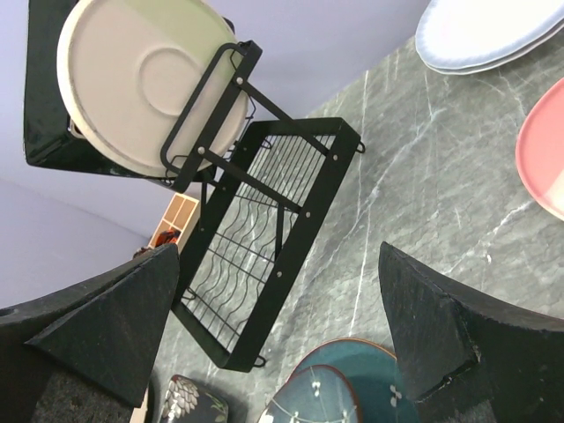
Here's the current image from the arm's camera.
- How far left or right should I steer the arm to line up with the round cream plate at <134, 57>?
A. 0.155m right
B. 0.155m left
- B. 0.155m left
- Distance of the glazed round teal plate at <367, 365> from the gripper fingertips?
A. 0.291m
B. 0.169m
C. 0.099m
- A. 0.291m
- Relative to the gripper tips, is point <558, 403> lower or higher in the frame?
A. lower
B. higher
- A. lower
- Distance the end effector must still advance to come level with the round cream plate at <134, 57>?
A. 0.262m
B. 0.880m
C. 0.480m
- A. 0.262m
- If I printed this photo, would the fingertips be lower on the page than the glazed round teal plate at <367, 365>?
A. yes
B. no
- B. no
